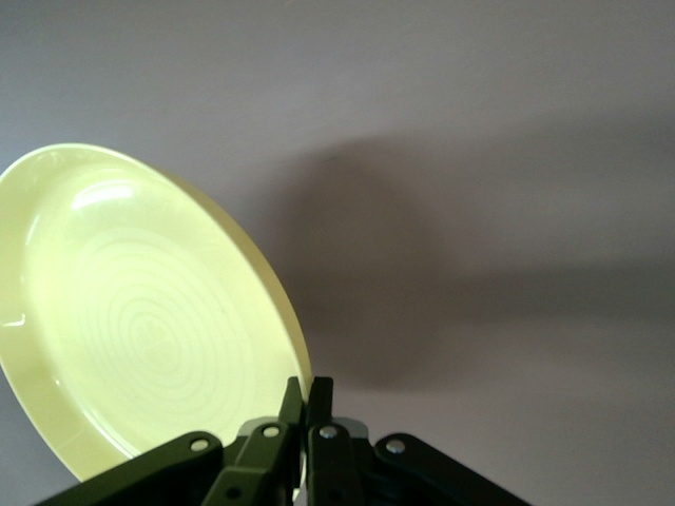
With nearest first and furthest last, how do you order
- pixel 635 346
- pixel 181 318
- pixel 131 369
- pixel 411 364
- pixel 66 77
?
pixel 181 318, pixel 131 369, pixel 635 346, pixel 411 364, pixel 66 77

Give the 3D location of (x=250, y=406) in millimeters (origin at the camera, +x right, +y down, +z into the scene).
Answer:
(-40, 68, 182)

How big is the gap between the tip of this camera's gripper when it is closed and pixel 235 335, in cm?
4.3

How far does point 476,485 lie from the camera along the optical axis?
0.310 ft

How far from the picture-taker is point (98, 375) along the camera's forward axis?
21.5cm

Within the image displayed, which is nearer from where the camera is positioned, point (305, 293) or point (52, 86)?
point (305, 293)

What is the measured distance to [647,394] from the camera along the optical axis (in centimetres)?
25.2

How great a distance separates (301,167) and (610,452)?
0.28 m

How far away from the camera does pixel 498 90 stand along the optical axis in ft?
0.75

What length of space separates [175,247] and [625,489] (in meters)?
0.33

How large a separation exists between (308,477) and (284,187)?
223 millimetres

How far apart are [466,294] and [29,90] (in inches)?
15.43

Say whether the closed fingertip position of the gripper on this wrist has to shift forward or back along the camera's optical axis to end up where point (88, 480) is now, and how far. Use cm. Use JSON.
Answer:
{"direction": "back", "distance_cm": 6.8}

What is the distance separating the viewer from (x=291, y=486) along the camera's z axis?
4.83 inches

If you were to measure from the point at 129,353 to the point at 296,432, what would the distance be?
121 mm

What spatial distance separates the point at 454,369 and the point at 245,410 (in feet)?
0.54

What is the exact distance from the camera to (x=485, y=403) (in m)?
0.29

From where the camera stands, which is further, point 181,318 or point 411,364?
point 411,364

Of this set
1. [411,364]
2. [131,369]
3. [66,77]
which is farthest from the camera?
[66,77]

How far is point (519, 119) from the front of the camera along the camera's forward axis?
229 millimetres

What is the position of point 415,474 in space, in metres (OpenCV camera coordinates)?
(0.018, 0.053, 0.098)

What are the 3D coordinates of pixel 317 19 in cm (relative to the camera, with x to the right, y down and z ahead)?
(-1.4, -14.4, 24.8)

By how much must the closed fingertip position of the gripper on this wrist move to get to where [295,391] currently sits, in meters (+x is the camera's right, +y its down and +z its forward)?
(-0.005, -0.011, -0.020)

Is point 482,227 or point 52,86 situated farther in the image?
point 52,86

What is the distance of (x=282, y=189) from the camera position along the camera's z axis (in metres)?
0.29

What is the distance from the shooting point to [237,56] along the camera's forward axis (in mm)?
273

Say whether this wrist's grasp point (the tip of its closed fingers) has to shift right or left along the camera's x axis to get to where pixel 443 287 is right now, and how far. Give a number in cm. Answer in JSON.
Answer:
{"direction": "right", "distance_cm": 8.0}
